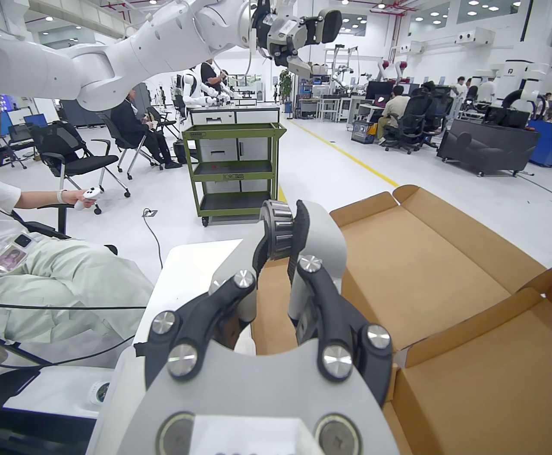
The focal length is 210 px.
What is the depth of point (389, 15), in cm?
507.7
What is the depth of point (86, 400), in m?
0.46
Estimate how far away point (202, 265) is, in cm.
55.3
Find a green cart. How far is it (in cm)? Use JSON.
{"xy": [240, 203], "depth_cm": 171.0}
